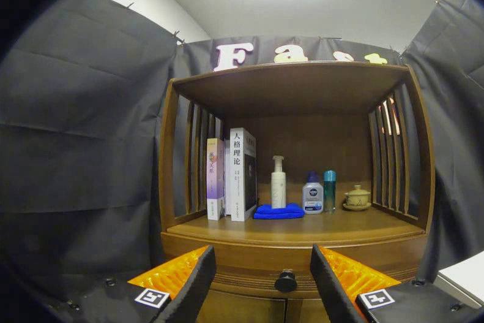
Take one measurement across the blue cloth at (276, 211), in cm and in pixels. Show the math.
Real size ≈ 12.6 cm
Edge pixels: (255, 212), (302, 210)
Size in the image = √((302 − 255)² + (212 − 210)²) = 47 px
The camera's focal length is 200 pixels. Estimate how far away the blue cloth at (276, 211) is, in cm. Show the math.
Distance = focal length × real size ÷ size in the image = 200 × 12.6 ÷ 47 = 53.6 cm
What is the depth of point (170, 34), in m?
1.11
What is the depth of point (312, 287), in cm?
30.0
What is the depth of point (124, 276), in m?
0.59
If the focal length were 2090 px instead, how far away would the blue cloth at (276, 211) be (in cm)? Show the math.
Distance = focal length × real size ÷ size in the image = 2090 × 12.6 ÷ 47 = 560.3 cm
